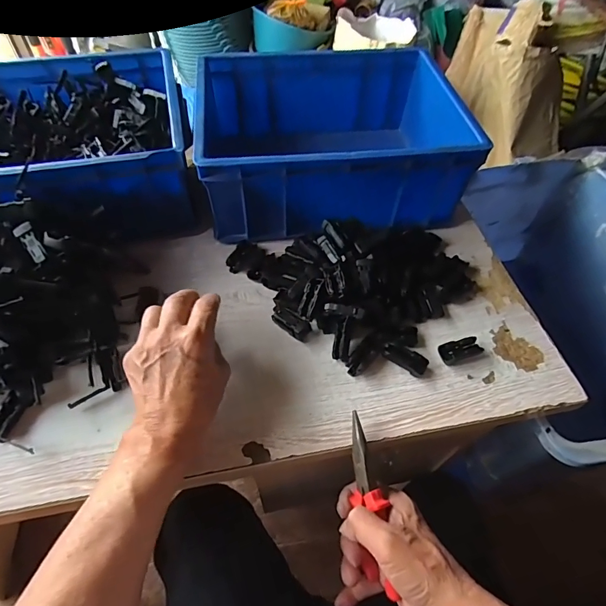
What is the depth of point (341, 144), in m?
0.508
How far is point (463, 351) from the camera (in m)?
0.439
